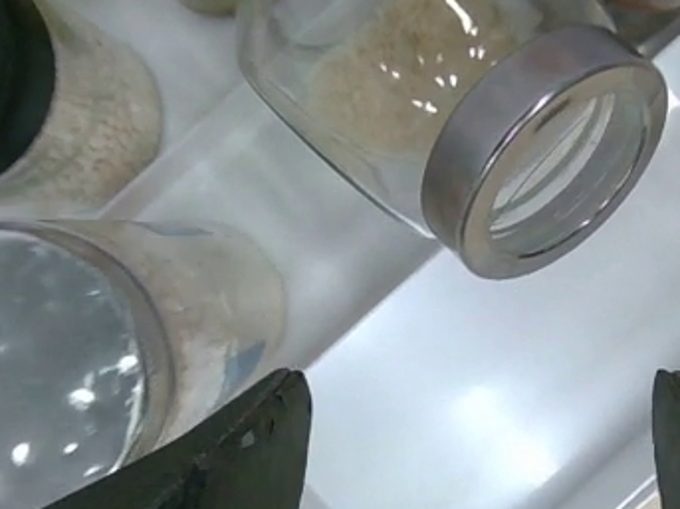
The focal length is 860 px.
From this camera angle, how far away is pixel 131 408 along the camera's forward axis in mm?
164

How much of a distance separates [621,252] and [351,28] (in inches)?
5.79

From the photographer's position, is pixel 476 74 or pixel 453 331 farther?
pixel 453 331

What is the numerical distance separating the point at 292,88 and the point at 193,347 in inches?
2.68

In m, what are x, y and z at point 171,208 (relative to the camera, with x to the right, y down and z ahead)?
(-0.058, -0.016, 0.320)

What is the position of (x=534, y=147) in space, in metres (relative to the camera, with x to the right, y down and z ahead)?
(0.046, -0.025, 0.198)

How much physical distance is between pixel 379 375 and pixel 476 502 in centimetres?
5.9

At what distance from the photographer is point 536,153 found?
0.199 m

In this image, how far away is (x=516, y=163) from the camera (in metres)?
0.197

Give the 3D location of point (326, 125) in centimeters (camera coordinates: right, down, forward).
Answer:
(-0.3, -3.1, 21.3)

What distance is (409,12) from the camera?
0.668 feet

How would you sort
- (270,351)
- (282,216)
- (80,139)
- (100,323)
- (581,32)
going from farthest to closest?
1. (282,216)
2. (270,351)
3. (80,139)
4. (581,32)
5. (100,323)

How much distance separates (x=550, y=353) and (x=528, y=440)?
33 millimetres

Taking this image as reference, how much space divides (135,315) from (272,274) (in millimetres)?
137

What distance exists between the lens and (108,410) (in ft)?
0.537

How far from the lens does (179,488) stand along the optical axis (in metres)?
0.095

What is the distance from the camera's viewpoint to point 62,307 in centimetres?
16.4

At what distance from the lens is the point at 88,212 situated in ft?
1.016

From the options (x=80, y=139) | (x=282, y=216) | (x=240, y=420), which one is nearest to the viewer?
(x=240, y=420)

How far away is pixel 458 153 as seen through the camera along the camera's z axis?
19.5 cm

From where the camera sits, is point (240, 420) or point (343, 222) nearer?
point (240, 420)

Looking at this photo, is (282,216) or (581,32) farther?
(282,216)

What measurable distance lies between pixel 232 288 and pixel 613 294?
14.1 centimetres
